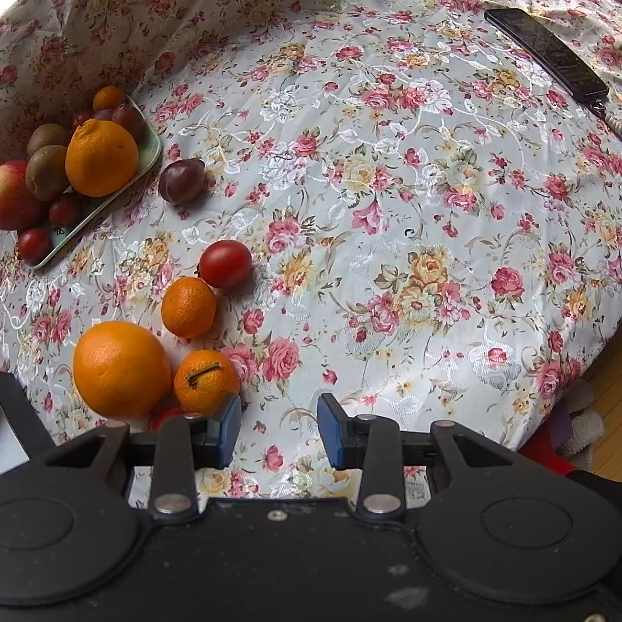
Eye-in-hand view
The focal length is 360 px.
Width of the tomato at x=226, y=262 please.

That'd be about 3.5 centimeters.

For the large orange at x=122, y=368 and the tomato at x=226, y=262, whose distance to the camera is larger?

The tomato lies farther out.

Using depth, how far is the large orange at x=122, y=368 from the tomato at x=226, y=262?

I get 9.4 centimeters.

